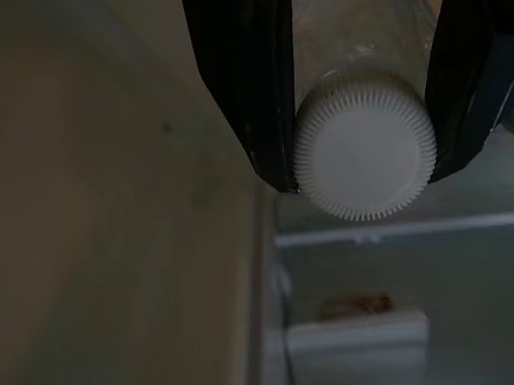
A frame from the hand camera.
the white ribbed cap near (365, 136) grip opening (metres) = 0.025
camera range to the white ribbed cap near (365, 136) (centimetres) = 8.1
